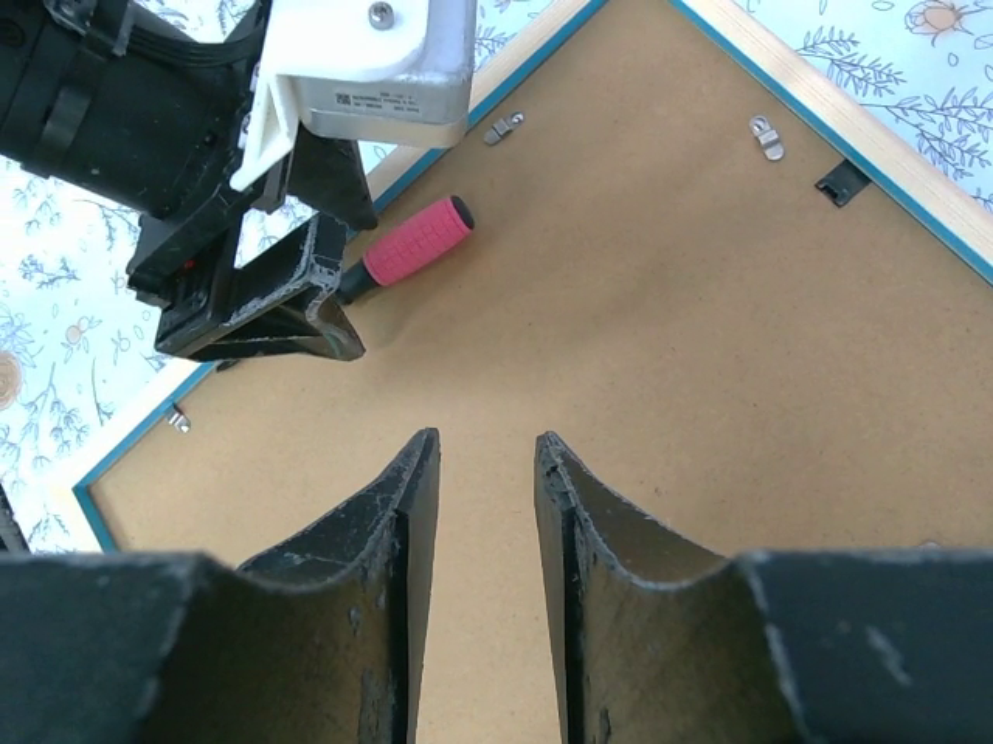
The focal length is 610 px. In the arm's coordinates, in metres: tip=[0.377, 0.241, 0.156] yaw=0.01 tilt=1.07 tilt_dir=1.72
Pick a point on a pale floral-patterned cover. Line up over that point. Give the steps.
Pale floral-patterned cover: pixel (78, 355)
Going straight down, the gripper lands at: (560, 460)
Offset right in the image: about -0.302 m
Offset up in the image: about 0.071 m
Image right, in the arm's axes = (cos(yaw), sin(yaw)) = (cos(0.01), sin(0.01)) = (1.000, 0.010)
Image up, in the arm's axes = (-sin(yaw), cos(yaw)) = (-0.010, 1.000)
Move = offset right * image right + offset up * image up = -0.302 * (1.000, 0.010) + 0.071 * (-0.010, 1.000) = (-0.303, 0.068) m
New position = tip + move = (0.377, 0.241) + (-0.303, 0.068) = (0.074, 0.309) m
Length of the move = sqrt((-0.303)^2 + 0.068^2) = 0.311 m
Already lined up (within 0.02 m)? 0.311 >= 0.02, so no
